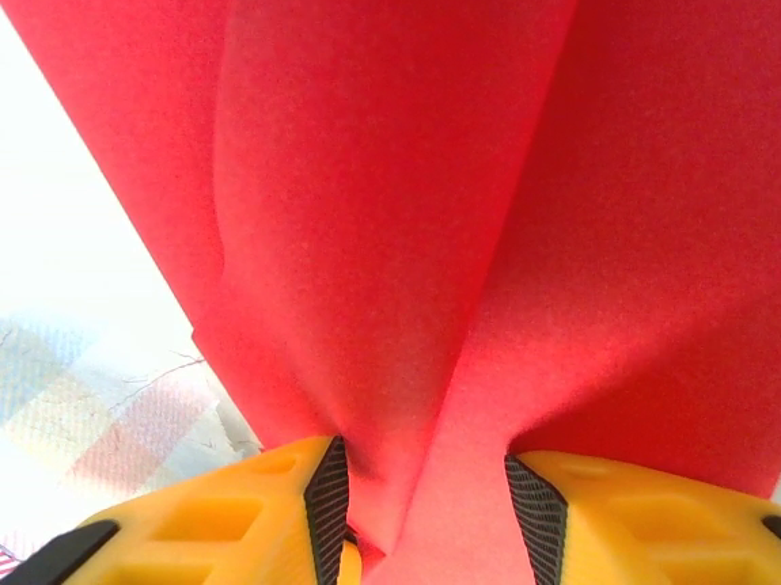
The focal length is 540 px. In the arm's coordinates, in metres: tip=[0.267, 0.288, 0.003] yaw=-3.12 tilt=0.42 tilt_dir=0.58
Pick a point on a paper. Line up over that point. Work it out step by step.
Paper: at (448, 205)
Going straight down, the gripper lands at: (436, 462)
Offset right in the picture ≈ 0.002 m
Offset up in the picture ≈ 0.056 m
Picture right, in the arm's axes = (cos(yaw), sin(yaw)) = (cos(-3.12), sin(-3.12)) = (-1.000, -0.022)
Picture up, in the arm's axes = (-sin(yaw), cos(yaw)) = (0.022, -1.000)
Move = offset right × picture right + offset up × picture up = 0.002 × (-1.000, -0.022) + 0.056 × (0.022, -1.000) = (-0.001, -0.056) m
New position = tip + move = (0.267, 0.288) + (-0.001, -0.056) = (0.266, 0.232) m
Length of the move = √((-0.001)² + (-0.056)²) = 0.056 m
Lined up before the move (within 0.02 m)? 0.056 ≥ 0.02, so no
